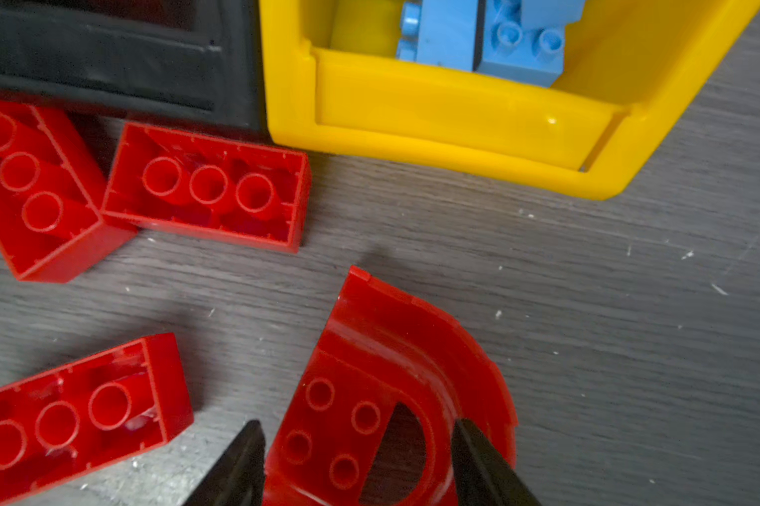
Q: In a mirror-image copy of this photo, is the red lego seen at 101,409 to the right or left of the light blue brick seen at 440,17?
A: Right.
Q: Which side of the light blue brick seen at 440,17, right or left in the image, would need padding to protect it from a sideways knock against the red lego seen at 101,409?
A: Left.
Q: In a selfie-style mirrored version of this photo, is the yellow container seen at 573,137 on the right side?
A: No.
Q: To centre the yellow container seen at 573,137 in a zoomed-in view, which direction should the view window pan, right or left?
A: Right.
